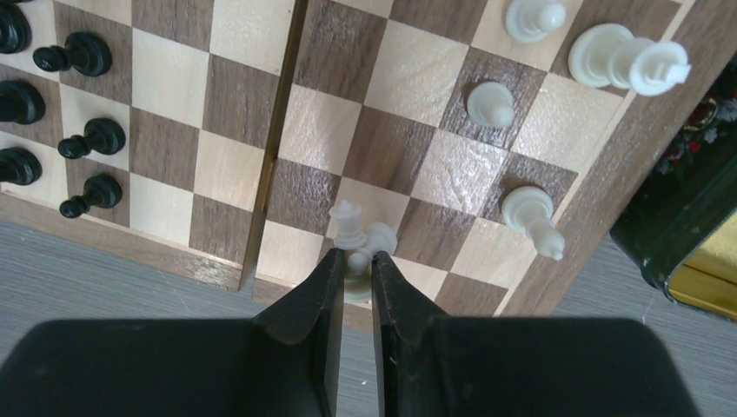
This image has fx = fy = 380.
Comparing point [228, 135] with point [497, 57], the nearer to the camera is point [497, 57].
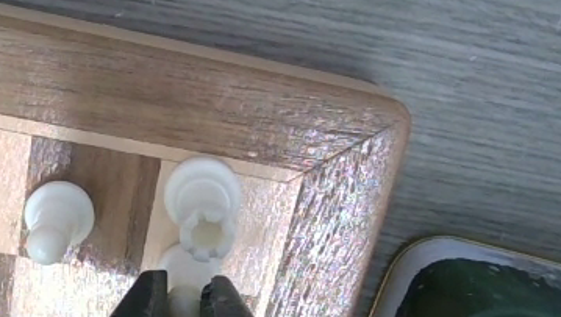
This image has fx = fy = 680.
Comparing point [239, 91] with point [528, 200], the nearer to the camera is point [239, 91].
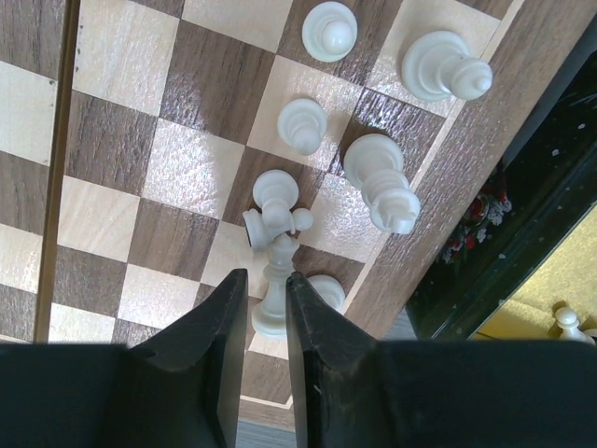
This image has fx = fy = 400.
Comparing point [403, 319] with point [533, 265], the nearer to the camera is point [533, 265].
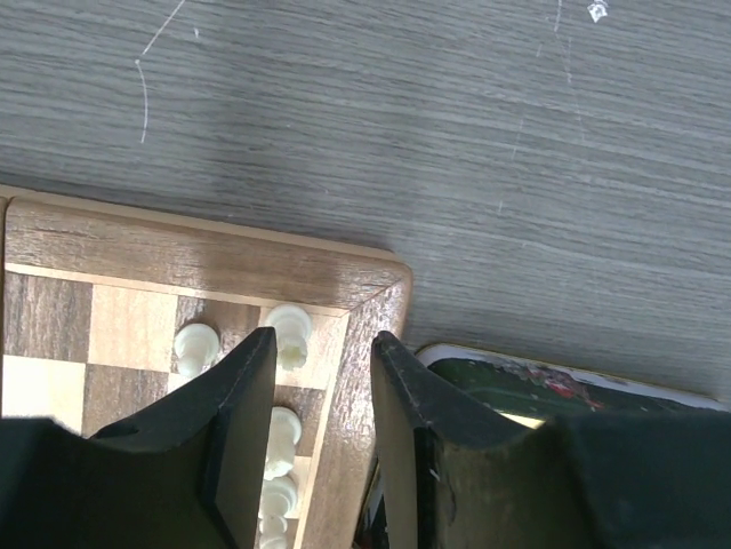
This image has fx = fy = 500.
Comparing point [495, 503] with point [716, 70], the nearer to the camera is point [495, 503].
